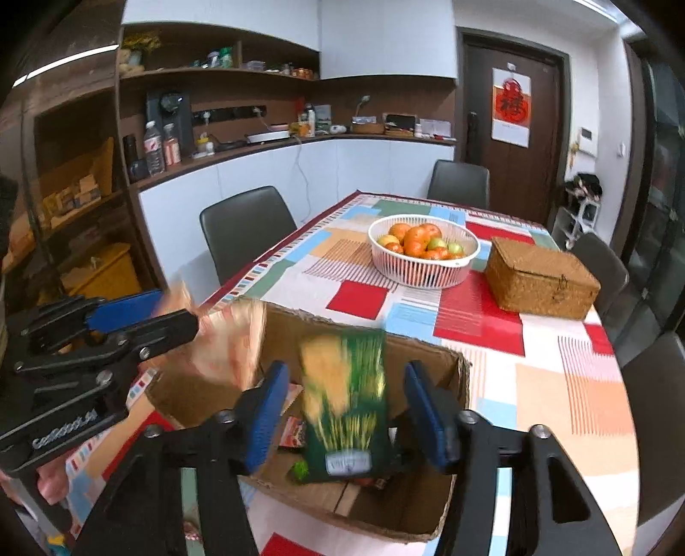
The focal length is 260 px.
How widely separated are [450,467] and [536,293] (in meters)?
0.491

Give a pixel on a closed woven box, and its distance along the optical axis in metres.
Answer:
(541, 278), 0.398 metres

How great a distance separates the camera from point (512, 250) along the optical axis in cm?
47.1

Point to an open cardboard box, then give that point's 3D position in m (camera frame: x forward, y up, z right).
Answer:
(445,371), at (0.207, -0.066, 0.084)

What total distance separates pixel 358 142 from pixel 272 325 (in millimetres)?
1928

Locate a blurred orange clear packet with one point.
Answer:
[230,342]

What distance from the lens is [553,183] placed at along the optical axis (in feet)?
5.154

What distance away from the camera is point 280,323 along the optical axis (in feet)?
0.834

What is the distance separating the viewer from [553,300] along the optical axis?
411 mm

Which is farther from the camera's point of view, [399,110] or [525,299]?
[399,110]

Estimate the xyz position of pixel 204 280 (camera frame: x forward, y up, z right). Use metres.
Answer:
(1.062, 0.064, -0.637)

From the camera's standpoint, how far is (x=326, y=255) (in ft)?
2.123

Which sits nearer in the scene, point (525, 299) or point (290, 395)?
point (290, 395)

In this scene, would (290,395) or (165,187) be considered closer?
(290,395)

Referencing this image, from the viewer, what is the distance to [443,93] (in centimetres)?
150.2

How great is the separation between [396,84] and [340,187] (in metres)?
1.023

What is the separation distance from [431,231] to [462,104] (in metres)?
1.734

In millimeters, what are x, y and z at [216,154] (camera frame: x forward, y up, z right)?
(1024, 674, -624)

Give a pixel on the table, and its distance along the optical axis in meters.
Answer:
(339, 267), 0.599 meters

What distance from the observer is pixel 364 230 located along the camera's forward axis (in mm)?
775

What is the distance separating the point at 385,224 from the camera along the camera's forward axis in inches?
25.45
